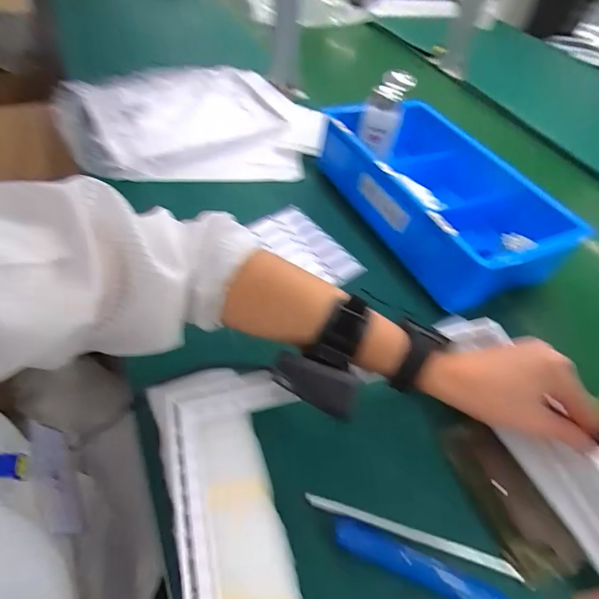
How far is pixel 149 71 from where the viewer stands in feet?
2.630

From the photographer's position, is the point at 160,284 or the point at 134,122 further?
the point at 134,122

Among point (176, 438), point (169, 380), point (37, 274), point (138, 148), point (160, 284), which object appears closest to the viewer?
point (37, 274)

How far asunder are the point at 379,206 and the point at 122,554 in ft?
1.697

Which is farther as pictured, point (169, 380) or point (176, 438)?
point (169, 380)

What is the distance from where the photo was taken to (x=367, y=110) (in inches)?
22.26

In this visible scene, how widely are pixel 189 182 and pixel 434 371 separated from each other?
48.2 centimetres

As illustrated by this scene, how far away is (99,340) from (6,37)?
1.530 meters

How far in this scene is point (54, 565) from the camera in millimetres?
267

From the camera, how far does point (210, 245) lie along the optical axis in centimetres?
29.7

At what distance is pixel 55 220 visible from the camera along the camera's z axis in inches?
9.70

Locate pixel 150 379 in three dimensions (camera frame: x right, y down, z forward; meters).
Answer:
(-0.136, 0.073, 0.348)

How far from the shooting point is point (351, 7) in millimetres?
1266

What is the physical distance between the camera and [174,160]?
619 millimetres

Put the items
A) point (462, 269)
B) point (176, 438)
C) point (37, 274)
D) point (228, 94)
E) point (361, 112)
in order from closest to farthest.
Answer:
point (37, 274)
point (176, 438)
point (462, 269)
point (361, 112)
point (228, 94)

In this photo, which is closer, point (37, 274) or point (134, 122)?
point (37, 274)

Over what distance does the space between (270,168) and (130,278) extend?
16.99 inches

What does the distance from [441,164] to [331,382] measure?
17.15 inches

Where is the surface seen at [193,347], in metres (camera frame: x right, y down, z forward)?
(-0.092, 0.042, 0.332)

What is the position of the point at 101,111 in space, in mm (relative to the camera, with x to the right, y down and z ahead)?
(-364, -346, 699)

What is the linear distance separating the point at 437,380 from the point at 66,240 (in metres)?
0.283

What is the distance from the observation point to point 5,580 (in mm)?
232

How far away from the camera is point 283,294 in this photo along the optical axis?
29.8cm
